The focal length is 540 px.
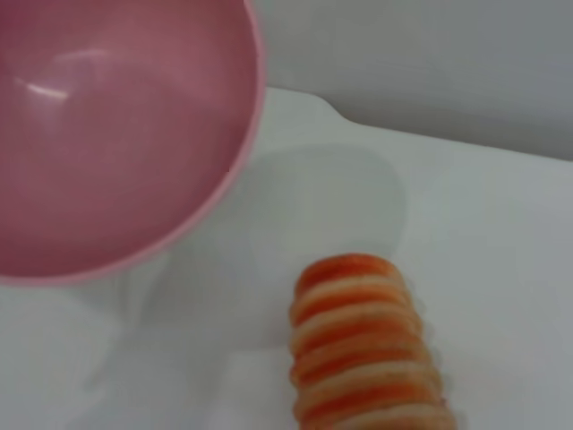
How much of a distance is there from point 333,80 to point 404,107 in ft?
0.186

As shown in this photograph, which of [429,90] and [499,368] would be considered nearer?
[499,368]

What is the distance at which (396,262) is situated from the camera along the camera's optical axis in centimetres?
31.7

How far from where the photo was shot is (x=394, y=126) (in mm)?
419

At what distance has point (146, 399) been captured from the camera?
291mm

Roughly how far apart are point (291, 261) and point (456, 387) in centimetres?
11.7

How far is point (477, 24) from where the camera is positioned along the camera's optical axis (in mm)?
317

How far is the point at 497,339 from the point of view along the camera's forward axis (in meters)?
0.277

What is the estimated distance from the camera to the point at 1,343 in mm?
326

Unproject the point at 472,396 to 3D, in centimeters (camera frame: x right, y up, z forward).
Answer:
(8.6, -8.7, 26.3)

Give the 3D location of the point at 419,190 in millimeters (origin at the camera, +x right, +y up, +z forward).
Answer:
(81, 17, 346)

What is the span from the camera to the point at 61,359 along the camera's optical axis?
316 millimetres

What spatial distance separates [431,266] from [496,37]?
139mm

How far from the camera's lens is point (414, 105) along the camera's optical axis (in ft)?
1.287

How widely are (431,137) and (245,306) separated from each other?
0.174m

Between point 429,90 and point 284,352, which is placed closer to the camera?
point 284,352

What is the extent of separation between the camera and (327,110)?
41.5 centimetres

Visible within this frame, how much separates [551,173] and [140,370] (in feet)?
0.877

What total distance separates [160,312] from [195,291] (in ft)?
0.077

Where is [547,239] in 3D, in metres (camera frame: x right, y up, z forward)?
(0.142, -0.013, 0.305)
